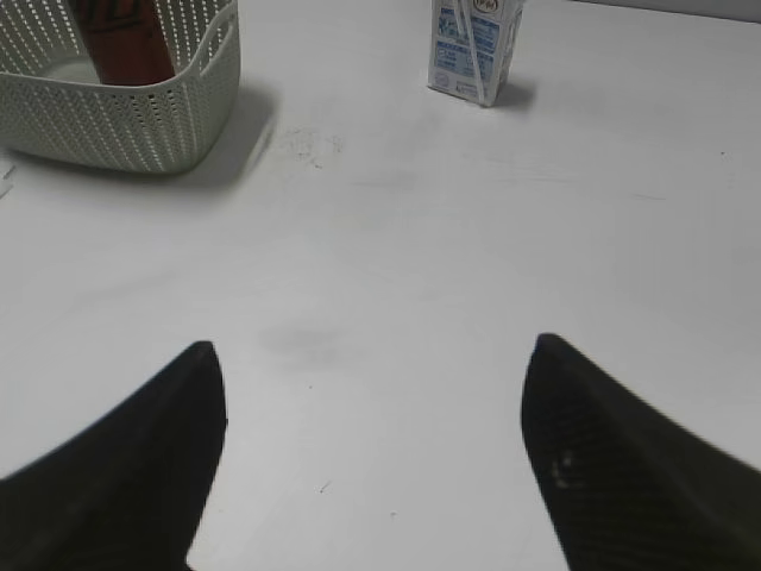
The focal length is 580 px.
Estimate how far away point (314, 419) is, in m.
0.328
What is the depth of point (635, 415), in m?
0.088
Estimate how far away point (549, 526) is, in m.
0.293
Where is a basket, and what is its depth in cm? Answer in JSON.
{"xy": [132, 112], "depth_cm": 37.5}
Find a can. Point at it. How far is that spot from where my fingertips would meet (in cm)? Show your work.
Where the fingertips would meet: pixel (377, 386), depth ≈ 12.1 cm
Can: pixel (119, 43), depth ≈ 37.8 cm
Ahead = object depth - fingertip depth = 37.8 - 12.1 = 25.7 cm
Right of the fingertips ≈ -16.8 cm
Down from the fingertips ≈ -16.7 cm
Total distance = √(ahead² + right² + down²) = √(25.7² + (-16.8)² + (-16.7)²) = 35.0 cm
